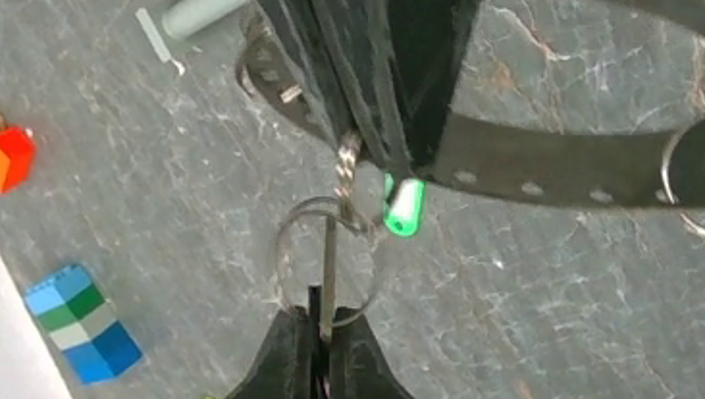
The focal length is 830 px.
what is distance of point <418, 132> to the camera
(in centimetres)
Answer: ~13.0 cm.
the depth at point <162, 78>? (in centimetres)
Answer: ~52.6 cm.
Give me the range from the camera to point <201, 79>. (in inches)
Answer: ~19.9 in.
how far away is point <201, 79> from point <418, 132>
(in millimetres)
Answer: ~394 mm.
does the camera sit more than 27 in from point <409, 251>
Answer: No.
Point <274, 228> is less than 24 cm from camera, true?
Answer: No.
